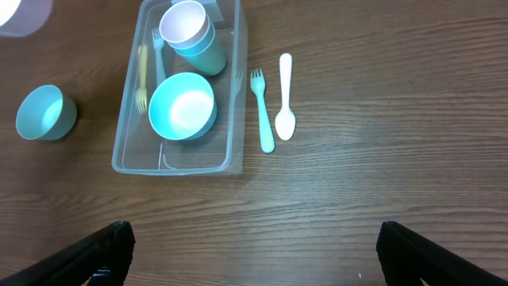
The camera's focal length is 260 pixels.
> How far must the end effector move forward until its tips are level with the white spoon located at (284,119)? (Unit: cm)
33.1cm
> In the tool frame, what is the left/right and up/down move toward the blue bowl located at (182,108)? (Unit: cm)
12.7cm to the left and 6.7cm down
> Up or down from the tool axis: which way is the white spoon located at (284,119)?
down
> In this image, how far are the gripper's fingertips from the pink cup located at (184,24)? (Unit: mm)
381mm
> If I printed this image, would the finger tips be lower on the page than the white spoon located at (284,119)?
yes
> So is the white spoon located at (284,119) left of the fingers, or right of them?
right
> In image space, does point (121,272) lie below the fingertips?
yes
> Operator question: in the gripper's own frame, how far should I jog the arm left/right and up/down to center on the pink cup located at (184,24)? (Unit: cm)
10.5cm to the left and 7.2cm up
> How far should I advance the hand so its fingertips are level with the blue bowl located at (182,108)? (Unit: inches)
14.9in
